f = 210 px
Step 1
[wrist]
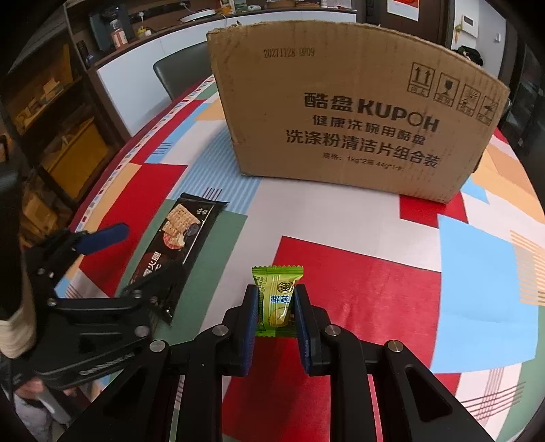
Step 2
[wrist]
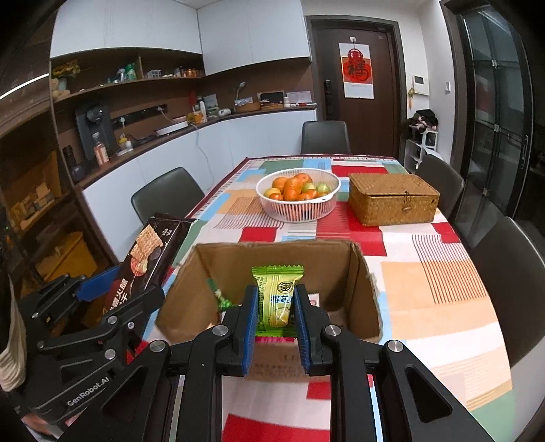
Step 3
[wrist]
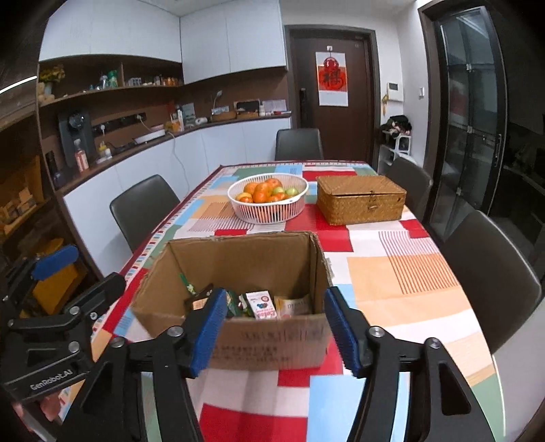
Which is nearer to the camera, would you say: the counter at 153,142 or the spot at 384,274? the spot at 384,274
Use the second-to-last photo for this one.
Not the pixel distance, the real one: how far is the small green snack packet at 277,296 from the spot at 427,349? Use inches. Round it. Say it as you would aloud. thirteen inches
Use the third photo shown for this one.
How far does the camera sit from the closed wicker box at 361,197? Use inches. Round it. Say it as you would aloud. twenty-one inches
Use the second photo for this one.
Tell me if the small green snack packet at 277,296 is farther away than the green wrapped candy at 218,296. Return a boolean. false
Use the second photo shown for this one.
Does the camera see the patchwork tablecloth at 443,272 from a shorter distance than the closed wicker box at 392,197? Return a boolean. true
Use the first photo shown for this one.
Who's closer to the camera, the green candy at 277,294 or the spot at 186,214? the green candy at 277,294
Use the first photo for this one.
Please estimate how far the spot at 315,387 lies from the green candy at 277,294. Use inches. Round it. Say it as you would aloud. three inches
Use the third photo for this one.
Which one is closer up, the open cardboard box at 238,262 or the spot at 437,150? the open cardboard box at 238,262
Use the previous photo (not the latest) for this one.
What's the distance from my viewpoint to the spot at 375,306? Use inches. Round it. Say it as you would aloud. seven inches
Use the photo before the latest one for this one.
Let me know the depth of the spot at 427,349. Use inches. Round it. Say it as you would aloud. ten inches
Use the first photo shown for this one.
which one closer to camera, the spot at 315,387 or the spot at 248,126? the spot at 315,387
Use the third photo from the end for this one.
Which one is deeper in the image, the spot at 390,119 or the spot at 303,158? the spot at 303,158
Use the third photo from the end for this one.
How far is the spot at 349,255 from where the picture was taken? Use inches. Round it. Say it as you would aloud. seven inches
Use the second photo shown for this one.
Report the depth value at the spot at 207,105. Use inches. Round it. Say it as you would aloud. seventy-nine inches
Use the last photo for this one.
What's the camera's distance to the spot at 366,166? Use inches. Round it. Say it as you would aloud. forty-two inches
